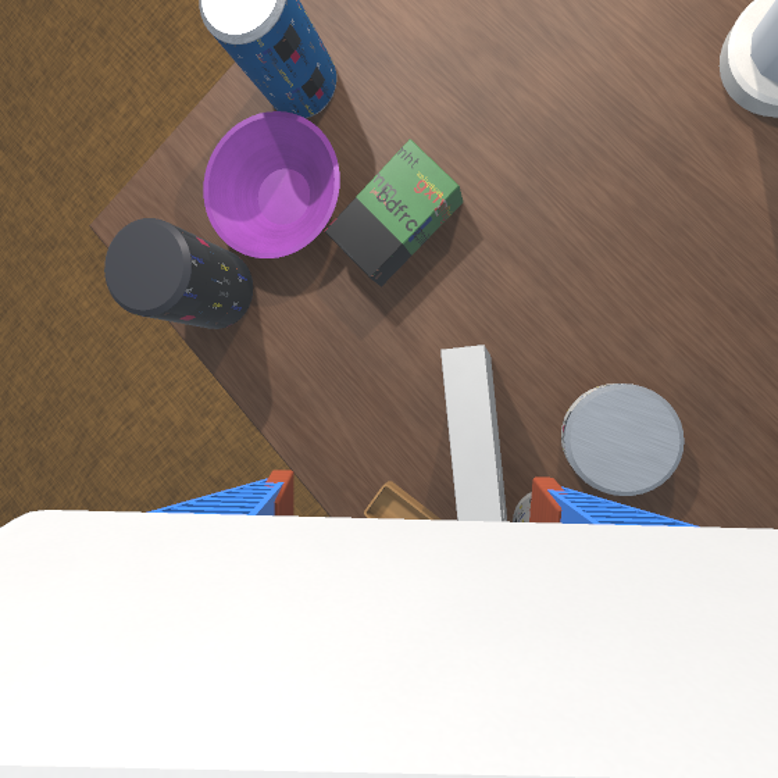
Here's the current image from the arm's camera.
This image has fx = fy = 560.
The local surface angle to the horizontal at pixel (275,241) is 43 degrees.
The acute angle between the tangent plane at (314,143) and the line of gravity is 48 degrees.
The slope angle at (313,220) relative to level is 42 degrees.
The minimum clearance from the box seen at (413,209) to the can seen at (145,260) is 9 centimetres.
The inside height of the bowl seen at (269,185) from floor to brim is 3 centimetres.
